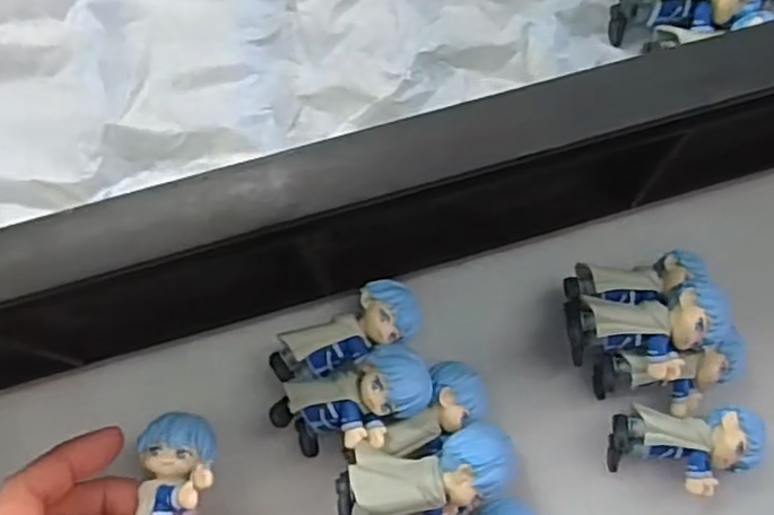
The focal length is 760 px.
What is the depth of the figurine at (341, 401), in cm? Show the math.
Opposite edges: (274, 426), (429, 368)
True span ~ 6.4 cm
Span in the image = sqrt((429 - 274)**2 + (426 - 368)**2) = 165 px
Depth = focal length * true span / span in the image = 760 * 6.4 / 165 = 29.5 cm
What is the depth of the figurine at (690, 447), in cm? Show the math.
Opposite edges: (606, 451), (764, 452)
True span ~ 6.5 cm
Span in the image = sqrt((764 - 606)**2 + (452 - 451)**2) = 158 px
Depth = focal length * true span / span in the image = 760 * 6.5 / 158 = 31.3 cm
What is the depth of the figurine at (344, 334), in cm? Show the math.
Opposite edges: (269, 364), (416, 299)
True span ~ 6.6 cm
Span in the image = sqrt((416 - 269)**2 + (364 - 299)**2) = 161 px
Depth = focal length * true span / span in the image = 760 * 6.6 / 161 = 31.2 cm
